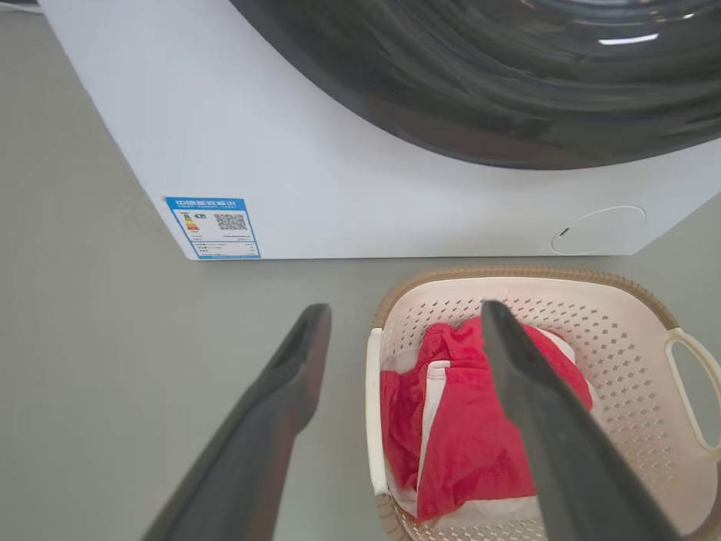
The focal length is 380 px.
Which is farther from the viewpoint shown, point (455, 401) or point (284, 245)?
point (284, 245)

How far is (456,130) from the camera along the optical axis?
25.2 cm

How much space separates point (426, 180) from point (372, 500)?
31.3 centimetres

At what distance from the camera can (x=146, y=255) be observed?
1.568 ft

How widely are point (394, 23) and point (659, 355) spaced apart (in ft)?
1.216

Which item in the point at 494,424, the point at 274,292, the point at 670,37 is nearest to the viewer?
the point at 670,37

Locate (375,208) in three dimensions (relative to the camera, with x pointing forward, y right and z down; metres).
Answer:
(0.375, 0.014, -0.062)

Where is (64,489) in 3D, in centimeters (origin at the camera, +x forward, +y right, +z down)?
(37.0, -27.0, 20.0)

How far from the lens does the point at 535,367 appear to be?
0.233ft

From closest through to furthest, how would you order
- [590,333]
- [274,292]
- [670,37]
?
[670,37], [590,333], [274,292]

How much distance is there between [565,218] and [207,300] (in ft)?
1.382

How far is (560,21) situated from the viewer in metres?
0.206

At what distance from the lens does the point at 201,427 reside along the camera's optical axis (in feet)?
1.300

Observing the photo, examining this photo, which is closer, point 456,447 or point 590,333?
point 456,447

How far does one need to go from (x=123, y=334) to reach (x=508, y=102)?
443 mm

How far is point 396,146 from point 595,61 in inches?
5.89

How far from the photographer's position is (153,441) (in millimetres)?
391

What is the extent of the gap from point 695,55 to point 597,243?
295 millimetres

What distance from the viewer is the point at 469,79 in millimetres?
222

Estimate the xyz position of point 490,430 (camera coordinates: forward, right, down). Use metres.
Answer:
(0.317, 0.113, 0.139)

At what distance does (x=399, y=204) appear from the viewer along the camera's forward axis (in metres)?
0.369

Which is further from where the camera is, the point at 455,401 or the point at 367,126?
the point at 455,401

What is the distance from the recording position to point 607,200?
374 mm
